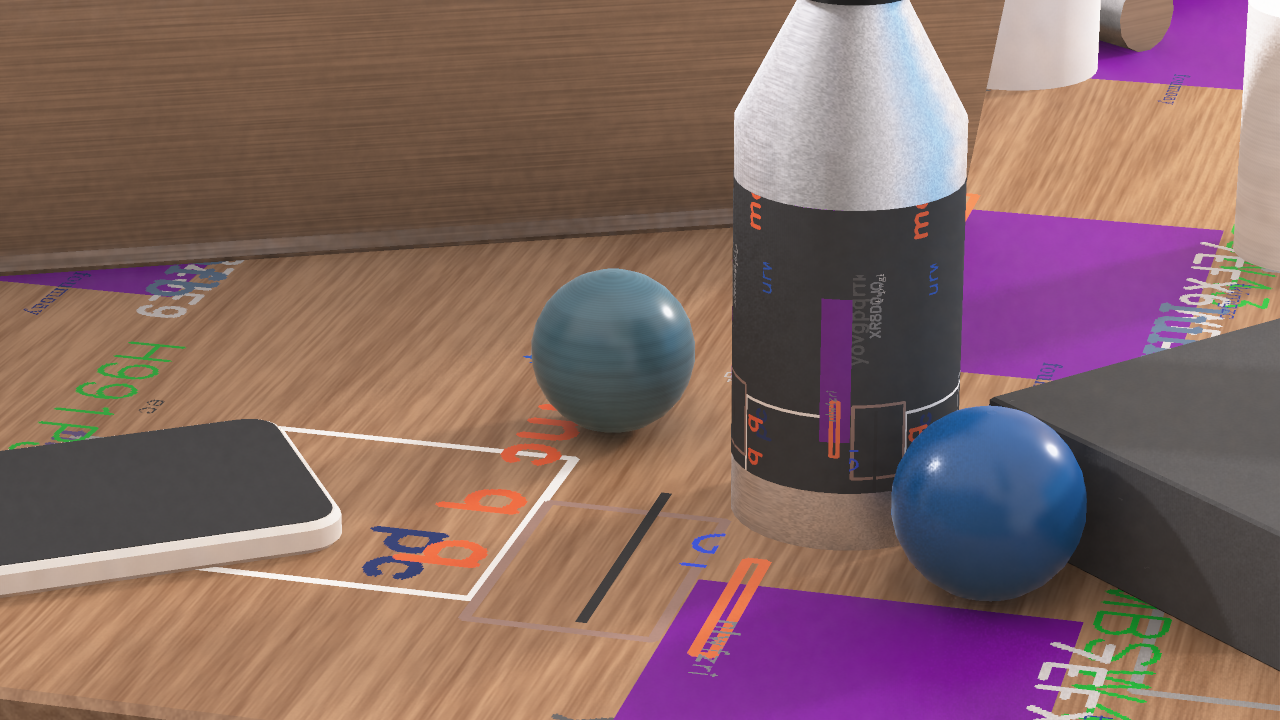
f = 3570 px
What depth would a depth sensor at the camera report for the ball @ 988,503? Measure in centimetres. -> Estimated at 81.0 cm.
Give me the depth of the laptop @ 383,122. Measure in centimetres. -> It's about 103.1 cm away.
how far is the spot at pixel 1182,31 from the spot at pixel 966,598 in real life
Measure in centimetres. -> I'd say 50.6 cm.
